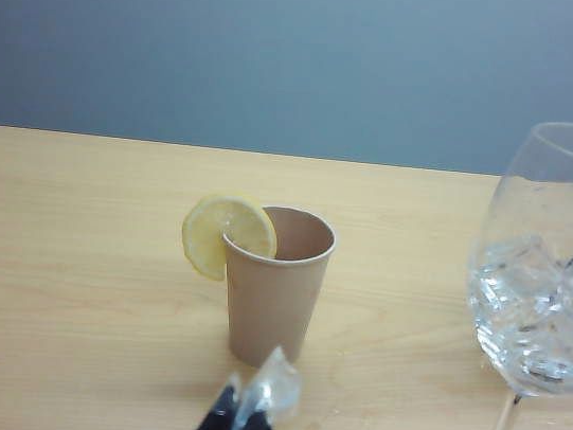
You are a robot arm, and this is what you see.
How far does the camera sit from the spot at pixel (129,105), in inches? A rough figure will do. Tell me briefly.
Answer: About 27 in.
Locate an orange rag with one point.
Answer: I'd need a view that shows the orange rag, and this one doesn't.
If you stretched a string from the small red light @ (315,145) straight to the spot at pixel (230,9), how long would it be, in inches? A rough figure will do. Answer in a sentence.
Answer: The camera can't see the small red light from here.
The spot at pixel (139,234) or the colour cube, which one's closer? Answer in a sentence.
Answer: This photo doesn't show any colour cube.
